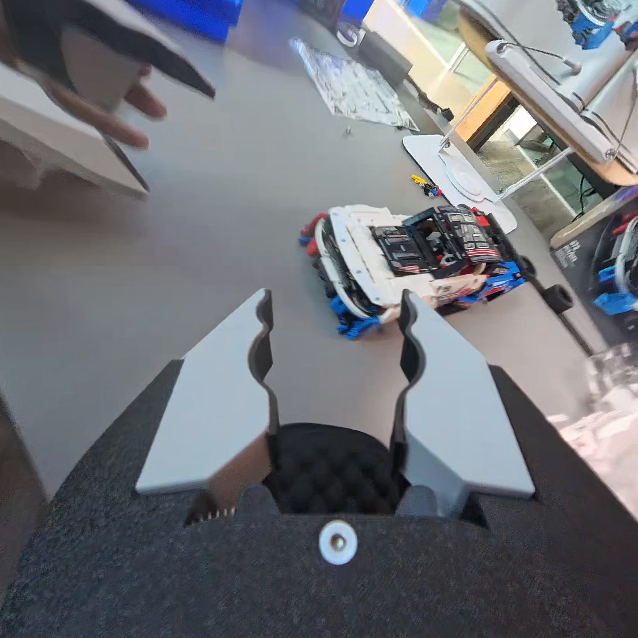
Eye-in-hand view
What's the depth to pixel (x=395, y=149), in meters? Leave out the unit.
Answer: 0.487
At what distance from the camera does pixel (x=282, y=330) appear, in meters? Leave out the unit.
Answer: 0.258
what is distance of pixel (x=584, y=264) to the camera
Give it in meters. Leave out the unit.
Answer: 0.523
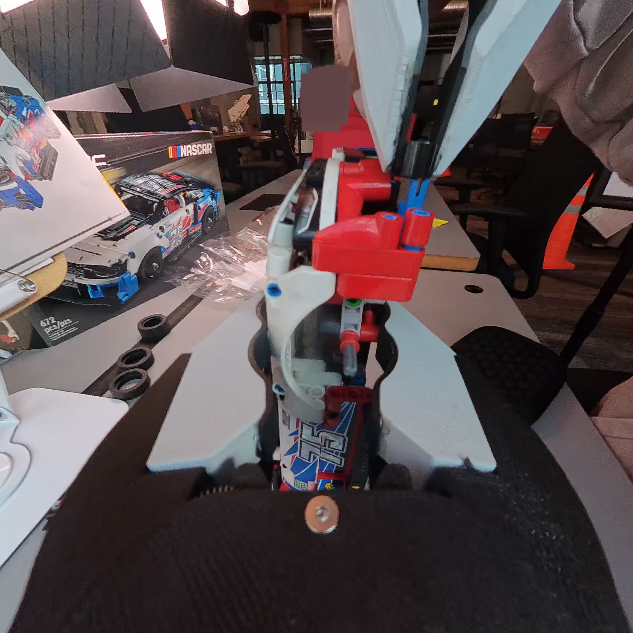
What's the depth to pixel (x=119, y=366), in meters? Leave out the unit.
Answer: 0.383
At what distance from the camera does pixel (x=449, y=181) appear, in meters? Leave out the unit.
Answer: 1.385
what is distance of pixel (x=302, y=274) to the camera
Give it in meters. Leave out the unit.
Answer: 0.087
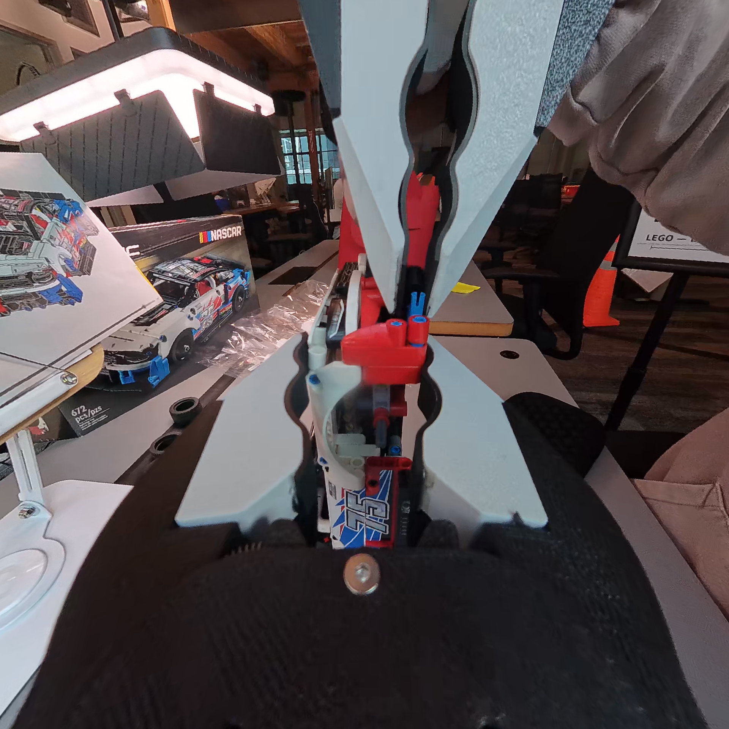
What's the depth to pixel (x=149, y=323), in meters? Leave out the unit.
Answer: 0.493
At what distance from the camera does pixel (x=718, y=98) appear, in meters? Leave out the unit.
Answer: 0.180
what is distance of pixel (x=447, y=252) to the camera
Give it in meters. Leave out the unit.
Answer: 0.104
